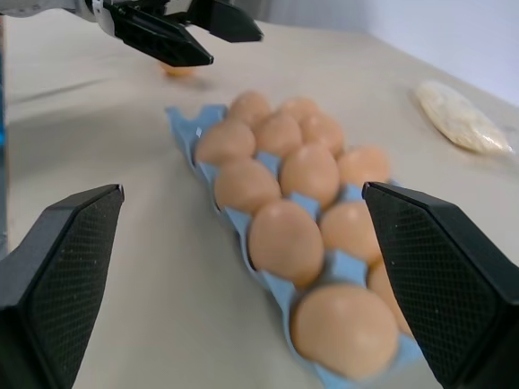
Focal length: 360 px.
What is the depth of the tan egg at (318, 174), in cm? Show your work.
True size ≈ 4.1 cm
Opposite edges: (283, 164), (338, 181)
Size in pixels = √((338 - 283)² + (181 - 164)²) = 58 px
Distance = focal length × true size / size in pixels = 360 × 4.1 / 58 = 25.4 cm
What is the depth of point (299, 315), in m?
0.176
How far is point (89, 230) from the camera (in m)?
0.076
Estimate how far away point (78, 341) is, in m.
0.070
